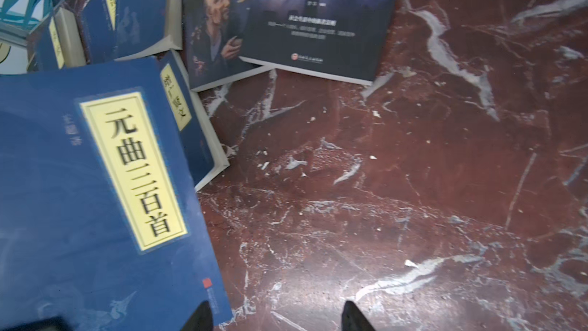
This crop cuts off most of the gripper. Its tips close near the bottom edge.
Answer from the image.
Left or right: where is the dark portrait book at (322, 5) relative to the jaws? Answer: right
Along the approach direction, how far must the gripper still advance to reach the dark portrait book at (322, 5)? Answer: approximately 8.9 inches
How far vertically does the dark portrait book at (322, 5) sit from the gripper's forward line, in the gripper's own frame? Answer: up 4.7 inches
